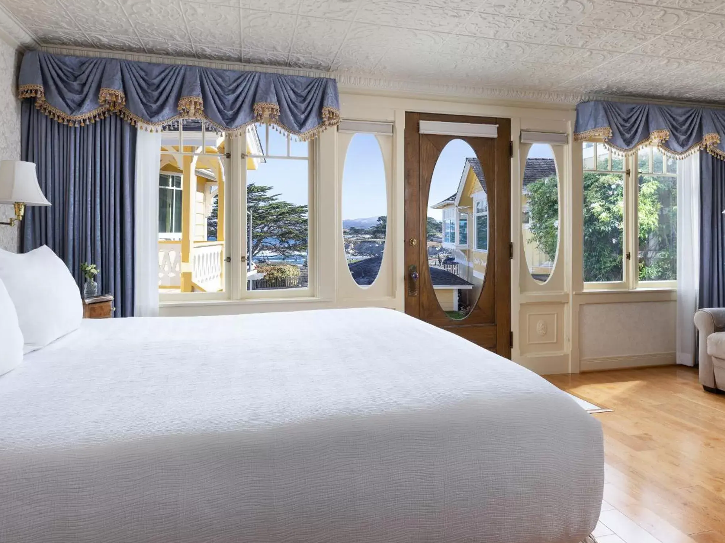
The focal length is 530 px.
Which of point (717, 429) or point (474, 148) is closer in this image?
point (717, 429)

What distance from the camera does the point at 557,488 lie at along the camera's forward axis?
4.14 ft

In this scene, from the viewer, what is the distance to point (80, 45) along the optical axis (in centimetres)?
363

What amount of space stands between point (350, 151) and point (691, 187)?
3232mm

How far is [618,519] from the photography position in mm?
2119

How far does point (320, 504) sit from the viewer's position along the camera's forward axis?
111 cm

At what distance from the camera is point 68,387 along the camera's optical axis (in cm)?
145

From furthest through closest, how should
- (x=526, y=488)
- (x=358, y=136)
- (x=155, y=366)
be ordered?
(x=358, y=136) > (x=155, y=366) > (x=526, y=488)

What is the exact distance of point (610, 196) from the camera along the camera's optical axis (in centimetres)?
486

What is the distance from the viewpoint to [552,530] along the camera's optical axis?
127cm

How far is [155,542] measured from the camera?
3.40ft

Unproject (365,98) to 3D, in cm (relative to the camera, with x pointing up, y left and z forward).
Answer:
(139, -3, 427)

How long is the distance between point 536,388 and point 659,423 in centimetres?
244

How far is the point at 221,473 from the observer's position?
109cm

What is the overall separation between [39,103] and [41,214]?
0.72 m

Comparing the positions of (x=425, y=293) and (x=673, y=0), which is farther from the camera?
(x=425, y=293)

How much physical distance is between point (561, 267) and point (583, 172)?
0.90m

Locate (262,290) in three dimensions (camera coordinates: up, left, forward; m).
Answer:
(-0.15, 0.78, 4.25)

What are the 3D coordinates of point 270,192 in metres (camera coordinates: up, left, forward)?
(0.62, 0.72, 4.21)

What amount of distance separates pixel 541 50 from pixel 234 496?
11.4 ft

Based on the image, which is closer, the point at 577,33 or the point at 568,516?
the point at 568,516

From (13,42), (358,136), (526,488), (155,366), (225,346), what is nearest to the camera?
(526,488)

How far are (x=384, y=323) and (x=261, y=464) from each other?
1.41 meters
